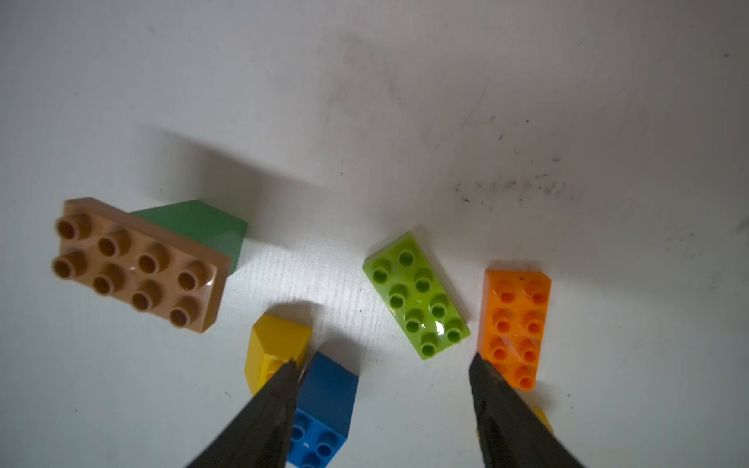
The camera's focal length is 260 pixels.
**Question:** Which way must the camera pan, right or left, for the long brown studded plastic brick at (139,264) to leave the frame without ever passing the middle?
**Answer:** right

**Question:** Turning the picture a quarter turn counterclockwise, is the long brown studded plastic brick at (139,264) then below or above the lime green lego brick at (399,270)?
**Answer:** below

